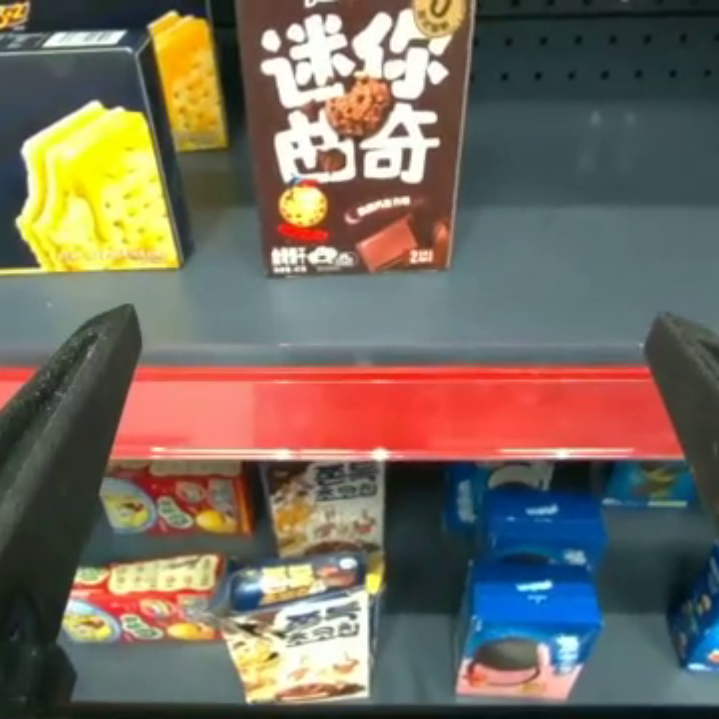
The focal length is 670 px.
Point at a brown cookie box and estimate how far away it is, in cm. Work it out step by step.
Pixel: (352, 130)
Edges: (248, 138), (460, 138)
Span in the image = 460 − 248 = 212 px
Real span ≈ 8.8 cm
Distance = focal length × real span / span in the image = 670 × 8.8 / 212 = 27.8 cm
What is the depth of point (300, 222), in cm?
30.1
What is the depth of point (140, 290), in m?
0.316
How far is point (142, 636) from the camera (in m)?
0.586
